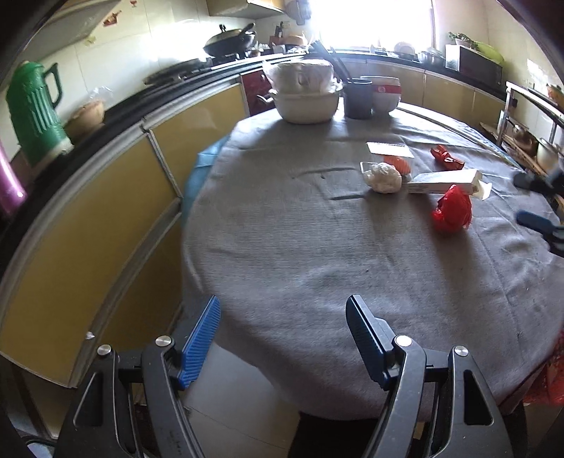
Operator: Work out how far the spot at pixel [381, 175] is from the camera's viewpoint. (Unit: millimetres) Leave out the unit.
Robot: 252
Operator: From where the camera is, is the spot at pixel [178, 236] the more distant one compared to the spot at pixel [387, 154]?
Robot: yes
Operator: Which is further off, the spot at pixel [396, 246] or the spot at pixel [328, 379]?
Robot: spot at pixel [396, 246]
